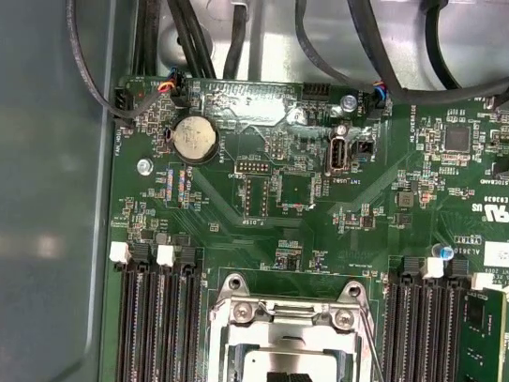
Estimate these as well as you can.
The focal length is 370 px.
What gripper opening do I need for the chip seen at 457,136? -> around 0.012 metres
